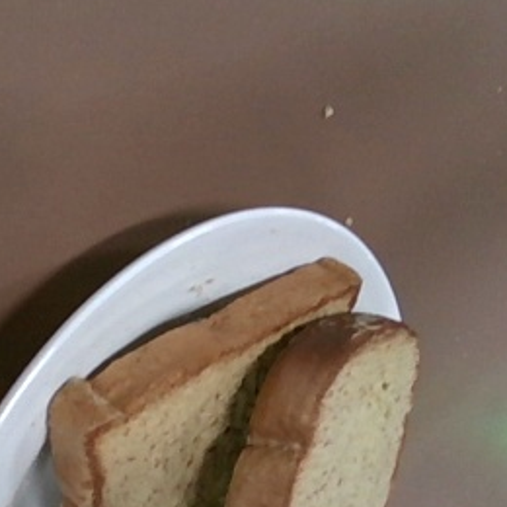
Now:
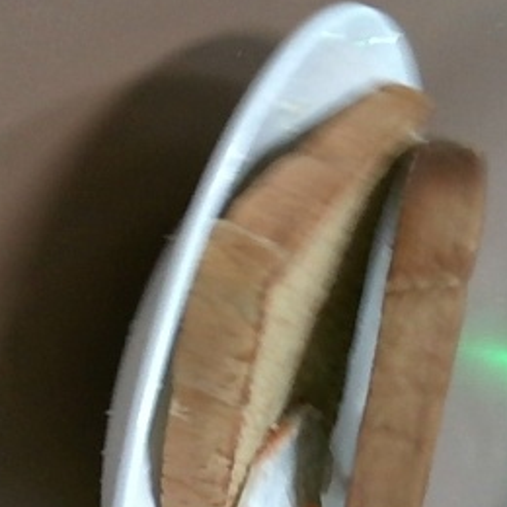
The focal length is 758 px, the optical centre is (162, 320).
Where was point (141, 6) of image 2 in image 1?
[85, 202]
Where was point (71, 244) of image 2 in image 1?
hidden
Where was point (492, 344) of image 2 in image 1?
out of view
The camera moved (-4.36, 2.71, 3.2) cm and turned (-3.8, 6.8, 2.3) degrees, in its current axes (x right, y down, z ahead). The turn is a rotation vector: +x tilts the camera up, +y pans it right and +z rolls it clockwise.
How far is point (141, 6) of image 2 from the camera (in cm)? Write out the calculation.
Match in image 1: (85, 202)
Lens distortion: small
With the camera's turn undone = (85, 202) rotated by (3.8, -6.8, -2.3) degrees = (-15, 152)
Parallax in x = -15 - 141 = -156 px
Pixels from centre = -15 - 162 = -177 px
Depth = (focal length * move right - pixels from centre * move ahead) / parallax = (758 * (-4.36) - (-177) * 3.2) / (-156) = (-3304.88 - (-566.4)) / (-156) = -2738.48 / (-156) = 17.6 cm
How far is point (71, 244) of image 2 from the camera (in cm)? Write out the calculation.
Match in image 1: hidden, so can't triangulate
Estimated depth ~ 17.6 cm
